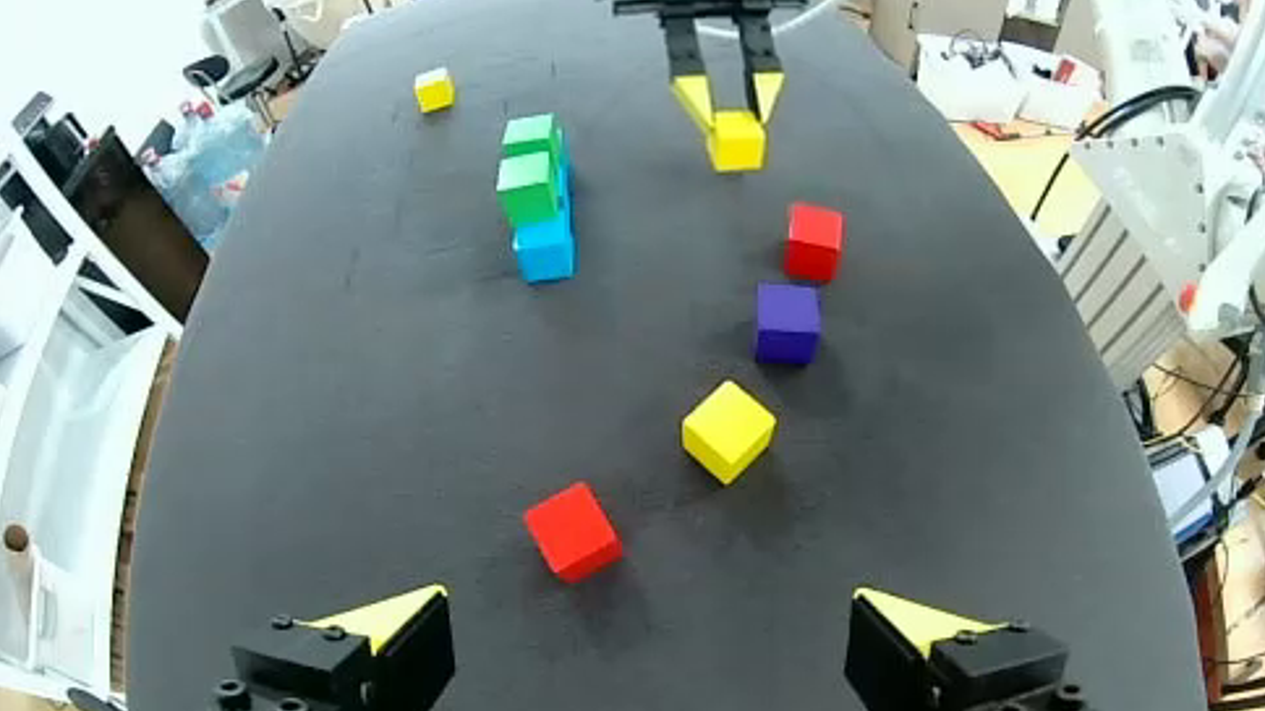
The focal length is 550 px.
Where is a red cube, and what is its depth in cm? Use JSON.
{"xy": [578, 542], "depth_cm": 22.0}
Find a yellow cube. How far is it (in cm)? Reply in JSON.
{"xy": [722, 435], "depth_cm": 23.9}
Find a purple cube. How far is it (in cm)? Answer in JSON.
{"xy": [788, 307], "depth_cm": 26.9}
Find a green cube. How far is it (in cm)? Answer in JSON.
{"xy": [526, 186], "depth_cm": 28.5}
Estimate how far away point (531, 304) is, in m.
0.319
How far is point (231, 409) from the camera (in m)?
0.301
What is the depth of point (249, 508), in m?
0.265
